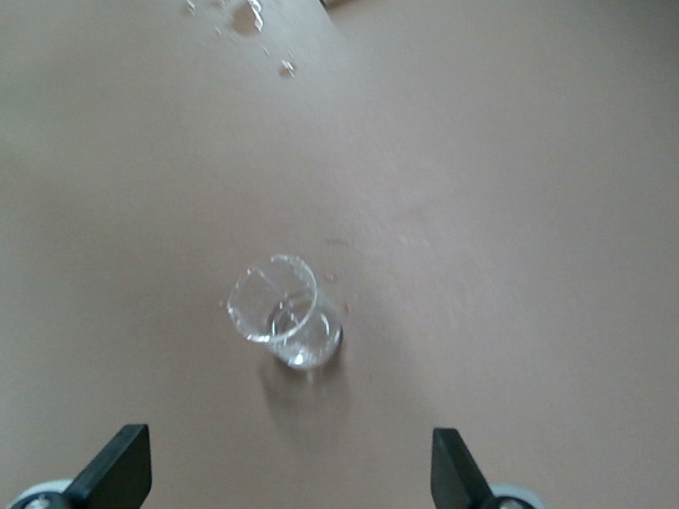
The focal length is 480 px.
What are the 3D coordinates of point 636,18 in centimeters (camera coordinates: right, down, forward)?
(21.1, -16.8, 34.8)

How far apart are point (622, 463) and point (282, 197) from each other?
0.256 metres

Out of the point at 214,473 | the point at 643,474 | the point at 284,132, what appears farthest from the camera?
the point at 284,132

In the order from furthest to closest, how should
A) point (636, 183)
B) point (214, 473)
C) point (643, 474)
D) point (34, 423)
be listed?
point (34, 423) → point (636, 183) → point (214, 473) → point (643, 474)

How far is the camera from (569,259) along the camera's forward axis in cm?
27.8

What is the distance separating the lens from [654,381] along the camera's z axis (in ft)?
0.781

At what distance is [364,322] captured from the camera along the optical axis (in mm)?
291

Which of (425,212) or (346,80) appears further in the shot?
(346,80)

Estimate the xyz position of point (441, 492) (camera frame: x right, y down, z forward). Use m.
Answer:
(0.029, 0.067, 0.135)

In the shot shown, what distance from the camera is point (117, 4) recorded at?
1.799ft

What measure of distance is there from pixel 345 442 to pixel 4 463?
230 mm

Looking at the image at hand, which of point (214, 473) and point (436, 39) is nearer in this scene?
point (214, 473)

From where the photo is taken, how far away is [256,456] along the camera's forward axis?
268mm

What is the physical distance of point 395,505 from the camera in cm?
24.0

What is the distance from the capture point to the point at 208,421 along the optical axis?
285 millimetres

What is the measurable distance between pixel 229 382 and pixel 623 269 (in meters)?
0.236

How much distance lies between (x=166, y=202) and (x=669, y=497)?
0.361 metres

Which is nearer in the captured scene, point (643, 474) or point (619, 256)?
point (643, 474)

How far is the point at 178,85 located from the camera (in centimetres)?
44.7

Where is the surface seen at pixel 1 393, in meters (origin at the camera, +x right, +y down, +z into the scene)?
(-0.240, 0.099, 0.332)

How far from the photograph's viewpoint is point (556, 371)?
25.1 centimetres

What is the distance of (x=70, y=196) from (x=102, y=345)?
0.158 meters

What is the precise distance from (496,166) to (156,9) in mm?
419
